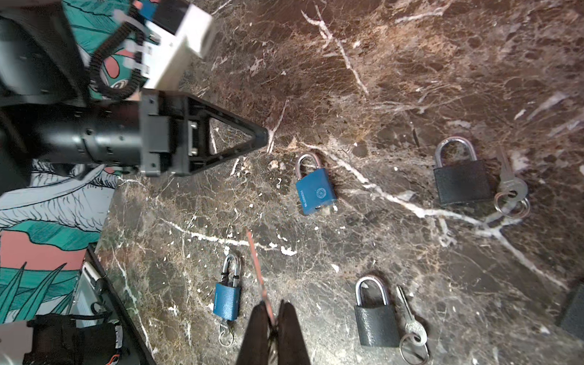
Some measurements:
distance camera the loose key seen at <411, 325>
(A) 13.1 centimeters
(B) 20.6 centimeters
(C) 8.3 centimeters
B
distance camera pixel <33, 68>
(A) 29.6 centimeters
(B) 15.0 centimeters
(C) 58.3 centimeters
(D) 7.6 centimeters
B
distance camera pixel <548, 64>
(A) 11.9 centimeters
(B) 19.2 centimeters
B
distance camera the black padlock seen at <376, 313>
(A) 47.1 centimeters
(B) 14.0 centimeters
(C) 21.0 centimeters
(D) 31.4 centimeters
C
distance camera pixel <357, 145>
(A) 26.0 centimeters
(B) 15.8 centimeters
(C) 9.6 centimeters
A
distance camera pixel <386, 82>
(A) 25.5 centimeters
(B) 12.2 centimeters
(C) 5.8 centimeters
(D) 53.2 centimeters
A
